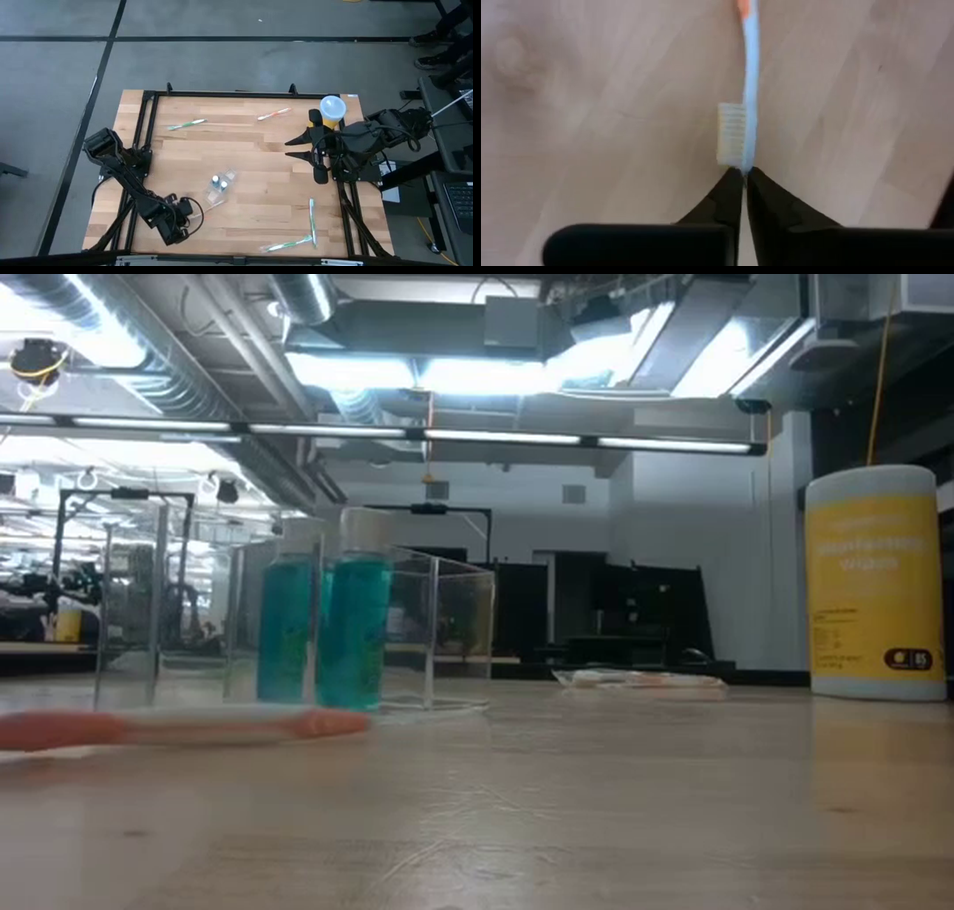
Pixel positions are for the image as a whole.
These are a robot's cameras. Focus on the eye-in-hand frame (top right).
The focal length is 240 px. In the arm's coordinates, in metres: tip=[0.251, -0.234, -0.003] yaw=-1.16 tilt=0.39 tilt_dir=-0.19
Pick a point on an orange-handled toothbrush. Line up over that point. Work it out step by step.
Orange-handled toothbrush: at (748, 88)
Spot straight below the gripper: (739, 175)
Gap right in the image ≈ 0.003 m
Gap up in the image ≈ 0.041 m
Image right, in the arm's axes = (cos(yaw), sin(yaw)) = (cos(-1.16), sin(-1.16)) = (0.399, -0.917)
Image up, in the arm's axes = (-sin(yaw), cos(yaw)) = (0.917, 0.399)
Move = gap right × image right + gap up × image up = 0.003 × (0.399, -0.917) + 0.041 × (0.917, 0.399) = (0.039, 0.014) m
Target = tip + move = (0.251, -0.234) + (0.039, 0.014) = (0.290, -0.220) m
Distance to move = √(0.039² + 0.014²) = 0.041 m
Lined up before the move (within 0.02 m)? 0.041 ≥ 0.02, so no
